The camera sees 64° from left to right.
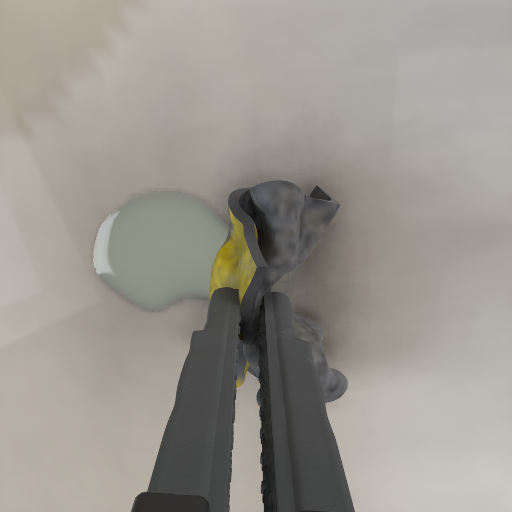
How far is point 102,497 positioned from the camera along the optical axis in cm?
29.0

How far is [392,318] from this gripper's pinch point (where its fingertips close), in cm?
7.5

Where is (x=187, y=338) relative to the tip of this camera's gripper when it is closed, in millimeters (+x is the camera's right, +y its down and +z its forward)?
(-36, 25, 64)

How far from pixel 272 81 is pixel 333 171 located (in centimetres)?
4.7

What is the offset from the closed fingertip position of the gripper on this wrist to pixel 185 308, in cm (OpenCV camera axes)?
(-3.6, 0.7, 5.8)

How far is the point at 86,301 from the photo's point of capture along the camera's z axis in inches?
9.47

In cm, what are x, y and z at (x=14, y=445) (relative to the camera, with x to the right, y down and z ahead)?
(-17.5, 13.7, 29.7)

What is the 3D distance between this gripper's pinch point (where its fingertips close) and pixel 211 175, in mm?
71

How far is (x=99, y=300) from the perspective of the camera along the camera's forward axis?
23.8 centimetres

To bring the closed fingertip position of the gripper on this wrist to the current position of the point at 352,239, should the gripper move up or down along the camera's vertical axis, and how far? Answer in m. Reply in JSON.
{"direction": "up", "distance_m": 0.029}

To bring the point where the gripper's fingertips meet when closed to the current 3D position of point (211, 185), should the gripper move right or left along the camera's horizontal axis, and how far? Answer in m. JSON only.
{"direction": "left", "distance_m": 0.019}

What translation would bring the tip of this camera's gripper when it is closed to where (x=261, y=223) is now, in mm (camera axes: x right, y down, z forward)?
(5, -35, 3)

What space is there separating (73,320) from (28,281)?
0.036 meters

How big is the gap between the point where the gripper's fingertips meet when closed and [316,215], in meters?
0.046

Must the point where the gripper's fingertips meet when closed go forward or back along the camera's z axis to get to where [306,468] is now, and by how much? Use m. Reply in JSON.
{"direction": "back", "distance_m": 0.087}

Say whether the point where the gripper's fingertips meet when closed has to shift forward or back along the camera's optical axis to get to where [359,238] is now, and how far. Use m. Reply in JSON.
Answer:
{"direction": "forward", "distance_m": 0.023}

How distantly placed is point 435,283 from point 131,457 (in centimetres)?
22.0

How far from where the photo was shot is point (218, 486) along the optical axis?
0.245 feet

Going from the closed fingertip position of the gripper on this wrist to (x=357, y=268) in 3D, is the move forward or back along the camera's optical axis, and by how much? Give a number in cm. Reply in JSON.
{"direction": "forward", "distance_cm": 2.7}

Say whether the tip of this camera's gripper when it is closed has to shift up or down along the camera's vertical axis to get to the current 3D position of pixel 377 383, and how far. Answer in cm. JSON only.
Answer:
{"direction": "down", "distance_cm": 4.4}
